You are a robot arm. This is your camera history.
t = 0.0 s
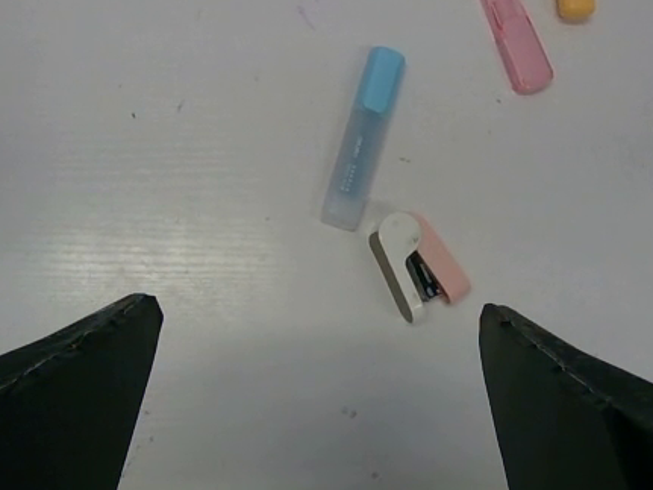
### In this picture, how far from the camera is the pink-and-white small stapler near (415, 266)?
around 13.7 inches

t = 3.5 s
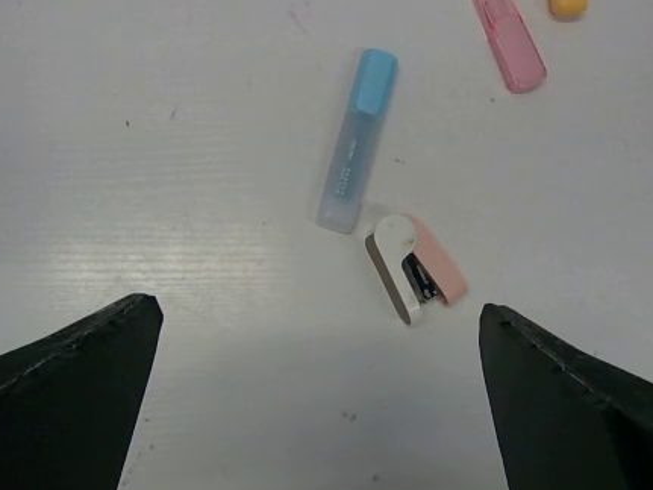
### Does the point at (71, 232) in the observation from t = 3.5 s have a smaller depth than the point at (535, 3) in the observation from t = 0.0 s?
yes

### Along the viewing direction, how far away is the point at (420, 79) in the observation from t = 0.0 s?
around 15.1 inches

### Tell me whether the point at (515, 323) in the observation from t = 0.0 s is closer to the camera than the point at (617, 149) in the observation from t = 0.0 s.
yes

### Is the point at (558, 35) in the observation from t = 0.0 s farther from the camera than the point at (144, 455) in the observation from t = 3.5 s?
yes

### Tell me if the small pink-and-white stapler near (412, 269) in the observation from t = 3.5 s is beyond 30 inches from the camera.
no

